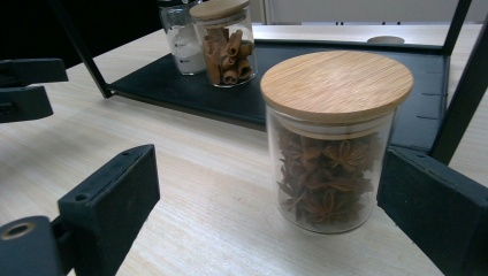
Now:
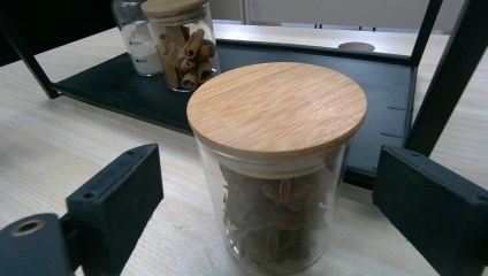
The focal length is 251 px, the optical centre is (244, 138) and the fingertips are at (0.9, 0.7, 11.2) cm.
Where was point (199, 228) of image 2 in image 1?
[256, 199]
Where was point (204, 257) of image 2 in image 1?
[263, 221]
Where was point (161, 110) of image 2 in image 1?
[207, 104]
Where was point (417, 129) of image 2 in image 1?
[450, 114]
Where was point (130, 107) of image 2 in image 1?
[180, 101]
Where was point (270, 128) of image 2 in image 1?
[336, 98]
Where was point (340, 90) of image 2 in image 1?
[387, 69]
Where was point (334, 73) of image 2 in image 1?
[379, 57]
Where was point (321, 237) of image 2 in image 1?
[368, 201]
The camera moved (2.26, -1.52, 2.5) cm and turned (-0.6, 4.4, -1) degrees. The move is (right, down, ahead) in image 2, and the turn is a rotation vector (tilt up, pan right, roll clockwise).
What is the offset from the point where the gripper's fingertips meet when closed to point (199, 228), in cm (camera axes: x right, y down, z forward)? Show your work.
In image 1: (256, 199)
Lens distortion: small
Corrected for the turn = (256, 199) rotated by (0.6, -4.4, 1) degrees = (236, 196)
Parallax in x = 236 - 199 = 37 px
Pixels from centre = 236 - 244 = -8 px
Depth = (focal length * move right - pixels from centre * move ahead) / parallax = (251 * 2.26 - (-8) * 2.5) / 37 = (567.26 - (-20)) / 37 = 587.26 / 37 = 15.9 cm
Right of the camera = (x - centre x) * depth / focal length = (199 - 244) * 15.9 / 251 = -2.9 cm
Down from the camera = (y - centre y) * depth / focal length = (228 - 138) * 15.9 / 251 = 5.7 cm
Offset = (right, down, depth) - fingertips = (-2.9, 5.7, 15.9) - (0.9, 0.7, 11.2) = (-3.8, 5.0, 4.7) cm
Between the fingers? no
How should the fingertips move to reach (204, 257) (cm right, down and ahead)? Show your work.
In image 1: (263, 221)
Lens distortion: small
Corrected for the turn = (263, 221) rotated by (0.6, -4.4, 1) degrees = (242, 218)
Parallax in y = 218 - 257 = -39 px
Pixels from centre = 218 - 138 = 80 px
Depth = (focal length * move down - pixels from centre * move ahead) / parallax = (251 * (-1.52) - 80 * 2.5) / (-39) = (-381.52 - 200) / (-39) = -581.52 / (-39) = 14.9 cm
Right of the camera = (x - centre x) * depth / focal length = (204 - 244) * 14.9 / 251 = -2.4 cm
Down from the camera = (y - centre y) * depth / focal length = (257 - 138) * 14.9 / 251 = 7.1 cm
Offset = (right, down, depth) - fingertips = (-2.4, 7.1, 14.9) - (0.9, 0.7, 11.2) = (-3.3, 6.4, 3.7) cm
Between the fingers? no
